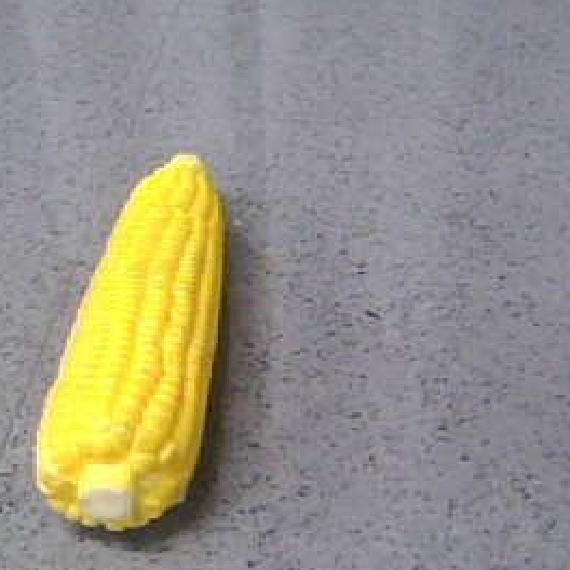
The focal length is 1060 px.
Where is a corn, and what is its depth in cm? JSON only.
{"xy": [119, 435], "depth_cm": 30.6}
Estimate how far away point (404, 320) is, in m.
0.406
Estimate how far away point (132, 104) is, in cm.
54.8
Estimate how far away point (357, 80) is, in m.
0.562
